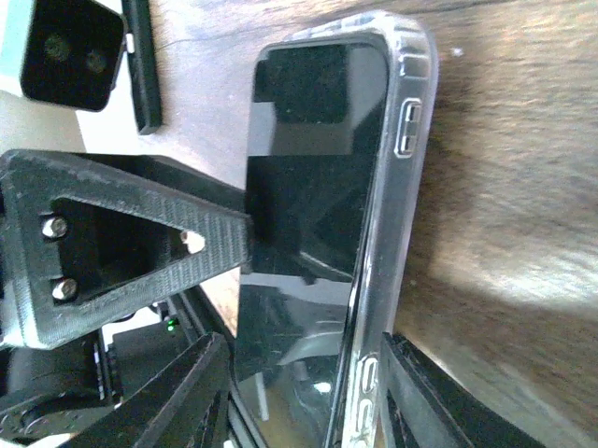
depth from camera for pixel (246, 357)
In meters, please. Roughly 0.137 meters.
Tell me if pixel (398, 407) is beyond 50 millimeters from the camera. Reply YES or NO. YES.
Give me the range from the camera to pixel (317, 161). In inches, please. Roughly 3.8 inches.
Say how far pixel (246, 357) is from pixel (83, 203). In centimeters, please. Roughly 8.0 centimeters.
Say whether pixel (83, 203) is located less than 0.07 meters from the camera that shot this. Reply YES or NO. NO.
